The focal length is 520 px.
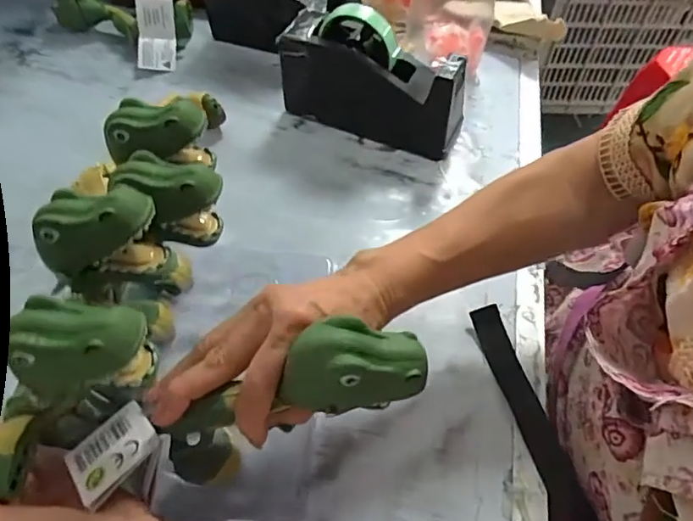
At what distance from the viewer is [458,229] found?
0.362m

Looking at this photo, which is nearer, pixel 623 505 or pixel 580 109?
pixel 623 505

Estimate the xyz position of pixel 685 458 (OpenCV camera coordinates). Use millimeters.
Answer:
(149, 87, 228)

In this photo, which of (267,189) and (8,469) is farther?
(267,189)

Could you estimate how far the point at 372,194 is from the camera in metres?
0.555

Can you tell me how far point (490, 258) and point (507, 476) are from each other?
0.162 metres

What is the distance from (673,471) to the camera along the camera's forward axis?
0.758ft

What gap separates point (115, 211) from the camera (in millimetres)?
277

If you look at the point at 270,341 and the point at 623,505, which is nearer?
the point at 270,341

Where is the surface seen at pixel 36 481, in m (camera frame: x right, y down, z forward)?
(-0.193, 0.137, 0.324)

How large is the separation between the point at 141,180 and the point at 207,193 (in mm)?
40

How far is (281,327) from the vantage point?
11.57 inches

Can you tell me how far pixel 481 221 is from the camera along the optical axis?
0.361 meters

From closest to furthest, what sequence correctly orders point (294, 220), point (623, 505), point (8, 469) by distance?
point (8, 469) < point (623, 505) < point (294, 220)

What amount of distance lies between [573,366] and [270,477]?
260mm

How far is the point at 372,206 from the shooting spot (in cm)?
54.8

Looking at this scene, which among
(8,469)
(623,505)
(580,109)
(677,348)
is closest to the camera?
(677,348)

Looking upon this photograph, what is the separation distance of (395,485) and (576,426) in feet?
0.476

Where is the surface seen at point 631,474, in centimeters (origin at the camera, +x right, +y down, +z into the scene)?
(17.5, 13.1, 31.9)

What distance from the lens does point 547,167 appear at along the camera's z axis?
371 mm

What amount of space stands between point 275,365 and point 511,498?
0.212 meters

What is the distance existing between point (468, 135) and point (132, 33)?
45.6 centimetres

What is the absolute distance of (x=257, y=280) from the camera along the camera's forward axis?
0.491 meters
